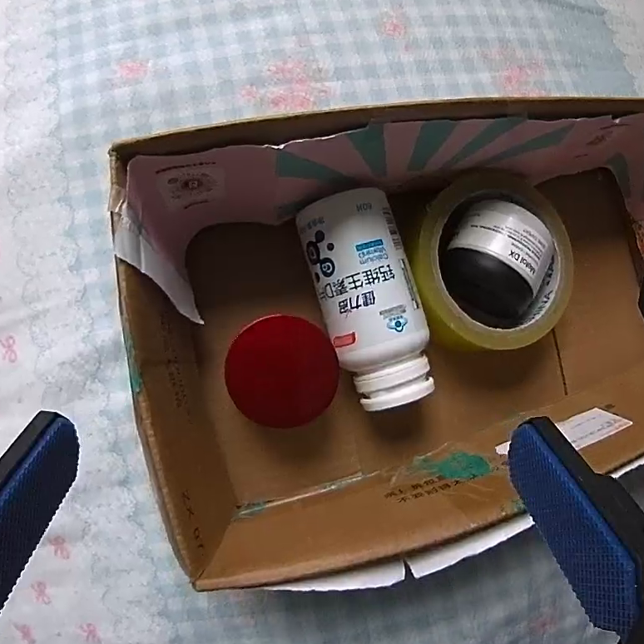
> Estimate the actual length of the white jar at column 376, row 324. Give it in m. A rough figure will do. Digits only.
0.11
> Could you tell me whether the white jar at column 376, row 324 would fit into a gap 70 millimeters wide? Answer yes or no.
Yes.
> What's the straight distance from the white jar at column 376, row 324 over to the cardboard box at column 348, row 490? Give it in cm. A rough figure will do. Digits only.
9
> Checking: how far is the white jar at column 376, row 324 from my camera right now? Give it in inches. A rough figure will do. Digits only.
9
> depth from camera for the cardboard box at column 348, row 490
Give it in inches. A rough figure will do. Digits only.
9
